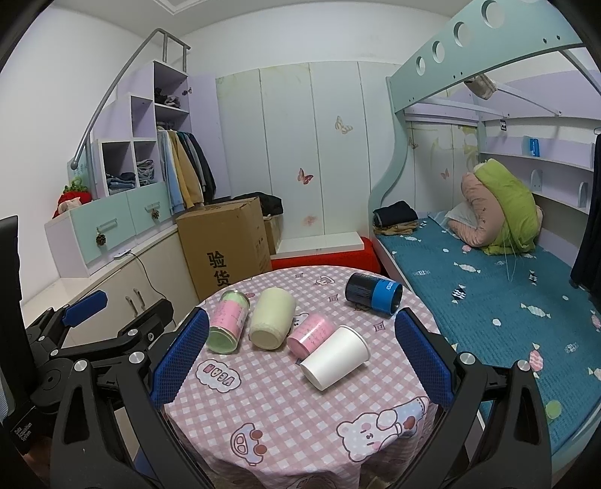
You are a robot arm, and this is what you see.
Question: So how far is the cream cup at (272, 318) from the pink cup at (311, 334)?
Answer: Roughly 7.7 centimeters

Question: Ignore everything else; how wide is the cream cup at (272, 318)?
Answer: Roughly 7.6 centimeters

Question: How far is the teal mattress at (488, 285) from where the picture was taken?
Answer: Roughly 82.7 centimeters

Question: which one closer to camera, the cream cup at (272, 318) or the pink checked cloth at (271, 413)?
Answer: The pink checked cloth

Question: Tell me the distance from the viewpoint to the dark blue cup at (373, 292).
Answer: Roughly 43.3 centimeters

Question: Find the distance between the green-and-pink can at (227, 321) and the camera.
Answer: Roughly 39.2 centimeters

